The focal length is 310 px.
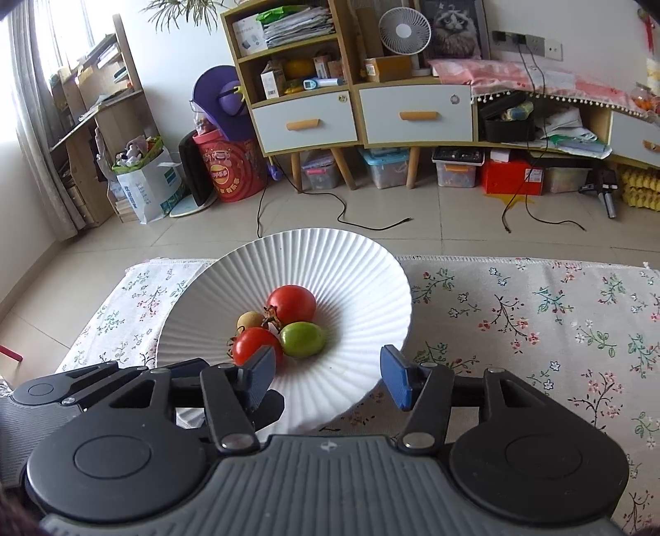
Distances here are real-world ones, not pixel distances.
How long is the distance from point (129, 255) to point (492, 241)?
144.3cm

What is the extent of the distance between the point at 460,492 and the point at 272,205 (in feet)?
3.933

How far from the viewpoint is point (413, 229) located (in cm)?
89.0

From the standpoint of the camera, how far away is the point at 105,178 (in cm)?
134.3

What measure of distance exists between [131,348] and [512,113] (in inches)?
42.02

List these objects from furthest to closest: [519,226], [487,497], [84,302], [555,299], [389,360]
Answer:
[84,302]
[519,226]
[555,299]
[389,360]
[487,497]

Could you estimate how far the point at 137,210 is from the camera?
1.356 metres

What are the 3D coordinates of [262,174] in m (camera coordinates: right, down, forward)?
(-0.287, -0.469, 1.291)

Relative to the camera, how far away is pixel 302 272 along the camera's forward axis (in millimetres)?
283

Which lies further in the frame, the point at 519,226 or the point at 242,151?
the point at 242,151

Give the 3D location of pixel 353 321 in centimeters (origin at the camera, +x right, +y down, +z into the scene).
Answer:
(2.0, 3.1, 23.1)

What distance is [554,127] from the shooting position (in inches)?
28.01

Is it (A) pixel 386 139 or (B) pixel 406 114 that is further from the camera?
(A) pixel 386 139

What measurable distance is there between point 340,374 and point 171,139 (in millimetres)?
1694

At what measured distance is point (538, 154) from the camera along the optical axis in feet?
2.551

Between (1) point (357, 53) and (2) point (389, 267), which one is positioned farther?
(1) point (357, 53)

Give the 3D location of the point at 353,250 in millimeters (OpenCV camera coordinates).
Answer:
(23, -26, 267)

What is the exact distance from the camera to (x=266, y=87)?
906mm

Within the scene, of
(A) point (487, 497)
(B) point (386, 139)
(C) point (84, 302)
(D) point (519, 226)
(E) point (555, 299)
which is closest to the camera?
(A) point (487, 497)

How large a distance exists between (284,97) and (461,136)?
1.965 ft

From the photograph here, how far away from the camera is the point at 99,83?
124.3cm

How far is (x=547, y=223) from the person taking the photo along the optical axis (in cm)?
77.3

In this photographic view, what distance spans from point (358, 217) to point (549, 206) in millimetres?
678
